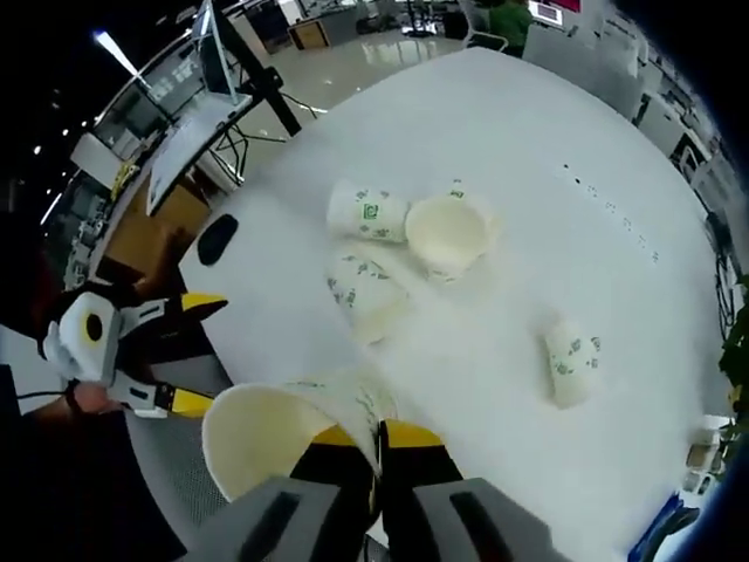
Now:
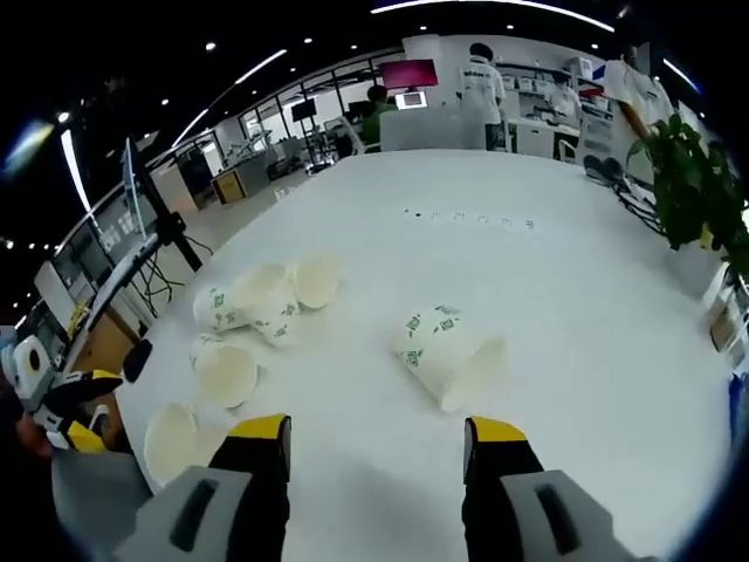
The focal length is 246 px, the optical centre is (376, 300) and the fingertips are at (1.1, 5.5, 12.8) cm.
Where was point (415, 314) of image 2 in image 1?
[578, 335]
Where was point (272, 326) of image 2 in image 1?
[446, 276]
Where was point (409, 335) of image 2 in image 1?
[568, 352]
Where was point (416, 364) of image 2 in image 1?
[561, 373]
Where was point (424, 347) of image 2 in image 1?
[574, 368]
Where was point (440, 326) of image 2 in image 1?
[591, 361]
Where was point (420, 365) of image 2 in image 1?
[564, 377]
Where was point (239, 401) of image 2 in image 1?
[382, 335]
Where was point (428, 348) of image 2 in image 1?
[577, 370]
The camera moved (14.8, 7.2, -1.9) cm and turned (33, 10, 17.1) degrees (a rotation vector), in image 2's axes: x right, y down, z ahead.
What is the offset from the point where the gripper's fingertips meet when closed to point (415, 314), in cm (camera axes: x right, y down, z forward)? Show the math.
Match in image 1: (578, 335)
Lens distortion: too large to triangulate
Depth by eye ≈ 18.9 cm
Right of the camera = (x - centre x) × depth / focal length = (415 - 376) × 18.9 / 246 = 3.0 cm
Down from the camera = (y - centre y) × depth / focal length = (314 - 300) × 18.9 / 246 = 1.1 cm
Offset = (right, down, depth) - fingertips = (3.0, 1.1, 18.9) - (1.1, 5.5, 12.8) = (1.9, -4.4, 6.1) cm
Would closing now pinch that exact spot? no
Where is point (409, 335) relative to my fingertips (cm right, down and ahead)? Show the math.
Match in image 1: (568, 352)
Lens distortion: too large to triangulate
Depth by eye ≈ 18.4 cm
Right of the camera = (x - centre x) × depth / focal length = (409 - 376) × 18.4 / 246 = 2.5 cm
Down from the camera = (y - centre y) × depth / focal length = (335 - 300) × 18.4 / 246 = 2.6 cm
Offset = (right, down, depth) - fingertips = (2.5, 2.6, 18.4) - (1.1, 5.5, 12.8) = (1.4, -2.9, 5.6) cm
Would closing now pinch that exact spot? no
